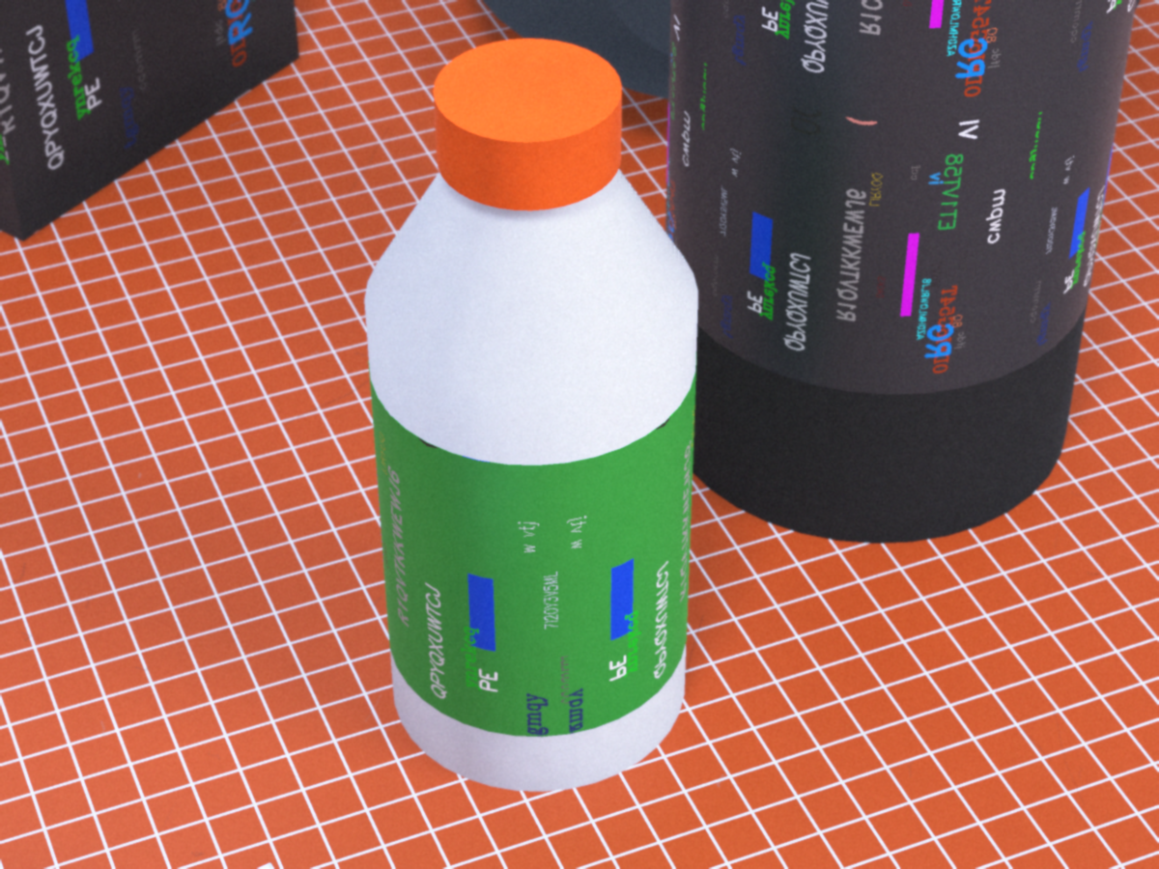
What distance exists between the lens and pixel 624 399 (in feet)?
1.365

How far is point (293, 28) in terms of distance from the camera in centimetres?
65.4

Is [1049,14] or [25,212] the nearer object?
[1049,14]

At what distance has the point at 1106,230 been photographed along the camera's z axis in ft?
1.984

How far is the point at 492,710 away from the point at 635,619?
32 mm

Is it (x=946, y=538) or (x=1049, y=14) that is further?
(x=946, y=538)

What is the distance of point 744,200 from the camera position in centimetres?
48.1

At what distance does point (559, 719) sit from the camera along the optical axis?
1.508ft

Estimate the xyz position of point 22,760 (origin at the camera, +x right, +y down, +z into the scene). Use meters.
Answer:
(-0.105, 0.061, 0.478)

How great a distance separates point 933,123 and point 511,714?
0.131m

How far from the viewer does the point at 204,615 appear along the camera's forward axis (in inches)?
19.97

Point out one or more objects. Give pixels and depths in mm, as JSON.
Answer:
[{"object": "bottle", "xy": [533, 433], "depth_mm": 415}]

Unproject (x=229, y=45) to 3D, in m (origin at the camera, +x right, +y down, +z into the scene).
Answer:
(-0.087, -0.097, 0.636)

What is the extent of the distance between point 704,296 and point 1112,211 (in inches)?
5.85

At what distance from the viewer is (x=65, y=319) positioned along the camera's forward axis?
0.580 m

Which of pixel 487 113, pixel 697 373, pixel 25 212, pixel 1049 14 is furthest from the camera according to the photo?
pixel 25 212

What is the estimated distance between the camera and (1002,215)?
0.473 m

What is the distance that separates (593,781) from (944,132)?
0.135 meters
